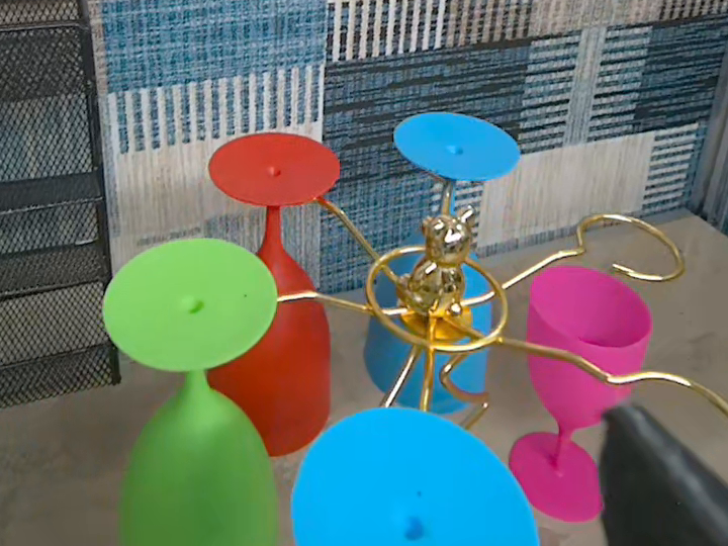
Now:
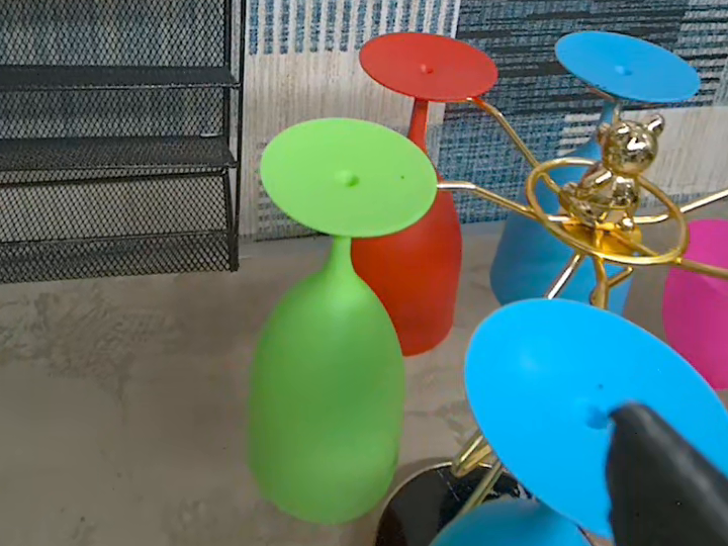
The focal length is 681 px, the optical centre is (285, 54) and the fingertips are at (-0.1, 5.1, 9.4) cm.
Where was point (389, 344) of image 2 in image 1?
[256, 456]
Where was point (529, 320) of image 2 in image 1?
[354, 437]
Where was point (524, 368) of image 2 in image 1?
[347, 491]
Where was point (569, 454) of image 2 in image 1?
out of view
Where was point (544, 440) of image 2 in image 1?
out of view
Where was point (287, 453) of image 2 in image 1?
out of view
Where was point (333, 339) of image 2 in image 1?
[195, 465]
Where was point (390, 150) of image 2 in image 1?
[235, 268]
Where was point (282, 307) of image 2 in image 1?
[144, 439]
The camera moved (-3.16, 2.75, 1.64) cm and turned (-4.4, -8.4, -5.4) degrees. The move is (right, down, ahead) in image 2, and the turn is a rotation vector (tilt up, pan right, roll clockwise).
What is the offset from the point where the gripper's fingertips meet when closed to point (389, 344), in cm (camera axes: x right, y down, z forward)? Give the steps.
Same point in image 1: (256, 456)
Lens distortion: small
Corrected for the turn = (256, 456) rotated by (4.4, 8.4, 5.4) degrees = (321, 389)
Disparity in x = 321 - 389 = -68 px
Pixels from centre = 321 - 285 = 36 px
Depth = (focal length * move right - pixels from centre * move ahead) / disparity = (681 * (-3.16) - 36 * 1.64) / (-68) = (-2151.96 - 59.04) / (-68) = -2211 / (-68) = 32.5 cm
Right of the camera: about 5.0 cm
Down from the camera: about 13.0 cm
From the fingertips = (right, down, depth) - fingertips = (5.0, 13.0, 32.5) - (-0.1, 5.1, 9.4) = (5.1, 7.9, 23.1) cm
Would closing now pinch that exact spot? no
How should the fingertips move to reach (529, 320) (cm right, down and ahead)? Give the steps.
Same point in image 1: (354, 437)
Lens distortion: small
Corrected for the turn = (354, 437) rotated by (4.4, 8.4, 5.4) degrees = (418, 387)
Disparity in x = 418 - 529 = -111 px
Pixels from centre = 418 - 285 = 133 px
Depth = (focal length * move right - pixels from centre * move ahead) / disparity = (681 * (-3.16) - 133 * 1.64) / (-111) = (-2151.96 - 218.12) / (-111) = -2370.08 / (-111) = 21.4 cm
Right of the camera: about 7.7 cm
Down from the camera: about 7.9 cm
From the fingertips = (right, down, depth) - fingertips = (7.7, 7.9, 21.4) - (-0.1, 5.1, 9.4) = (7.8, 2.8, 12.0) cm
Would closing now pinch that exact spot? no
